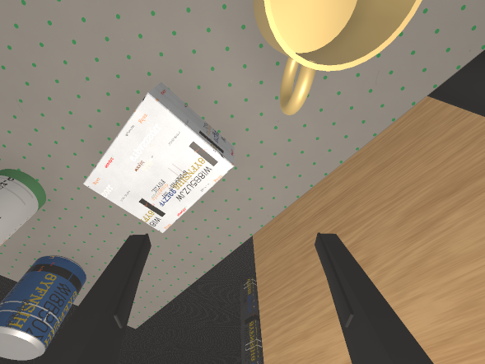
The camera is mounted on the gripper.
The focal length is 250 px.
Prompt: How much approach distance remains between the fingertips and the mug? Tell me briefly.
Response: Approx. 0.166 metres.

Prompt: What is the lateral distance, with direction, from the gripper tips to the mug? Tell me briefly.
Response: About 0.079 metres to the right, I think.

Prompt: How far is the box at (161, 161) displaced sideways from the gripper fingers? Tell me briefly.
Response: About 0.063 metres to the left.

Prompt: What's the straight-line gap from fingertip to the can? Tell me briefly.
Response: It's 0.323 metres.

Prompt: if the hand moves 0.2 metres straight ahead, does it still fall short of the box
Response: no

